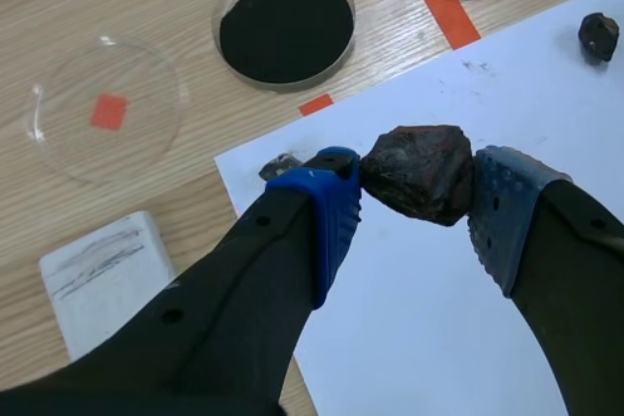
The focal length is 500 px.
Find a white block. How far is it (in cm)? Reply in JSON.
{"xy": [104, 264], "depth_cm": 25.8}
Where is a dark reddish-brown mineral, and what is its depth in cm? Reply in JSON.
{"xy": [418, 171], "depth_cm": 13.0}
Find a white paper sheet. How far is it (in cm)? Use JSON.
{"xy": [468, 279], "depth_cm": 26.7}
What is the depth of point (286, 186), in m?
0.113
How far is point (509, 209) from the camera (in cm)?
11.8
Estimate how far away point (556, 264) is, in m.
0.103
